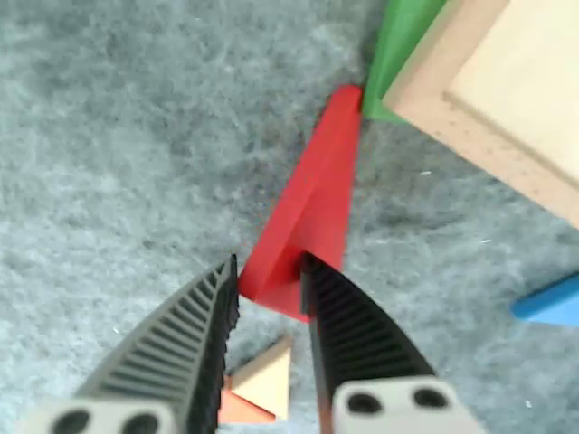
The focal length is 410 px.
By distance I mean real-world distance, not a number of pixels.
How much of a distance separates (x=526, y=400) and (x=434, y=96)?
163 mm

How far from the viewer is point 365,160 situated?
11.7 centimetres

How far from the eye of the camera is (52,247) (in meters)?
0.119

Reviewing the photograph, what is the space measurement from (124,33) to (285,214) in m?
0.058

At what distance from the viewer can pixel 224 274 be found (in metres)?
0.111

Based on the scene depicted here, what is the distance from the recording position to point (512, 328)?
0.528ft

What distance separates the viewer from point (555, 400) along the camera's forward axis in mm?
193

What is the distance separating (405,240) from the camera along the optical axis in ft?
0.434

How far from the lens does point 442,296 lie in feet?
0.482

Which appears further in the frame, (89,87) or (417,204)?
(417,204)

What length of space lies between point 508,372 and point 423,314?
6.0 cm

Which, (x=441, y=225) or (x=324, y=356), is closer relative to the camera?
(x=324, y=356)

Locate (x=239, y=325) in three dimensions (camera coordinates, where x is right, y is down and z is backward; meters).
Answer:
(-0.017, 0.038, -0.146)

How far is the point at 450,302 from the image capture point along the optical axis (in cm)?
14.9

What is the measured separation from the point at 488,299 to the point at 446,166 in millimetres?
61

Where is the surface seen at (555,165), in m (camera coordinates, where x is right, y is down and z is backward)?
(0.080, -0.016, -0.123)

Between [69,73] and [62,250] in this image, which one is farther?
[62,250]
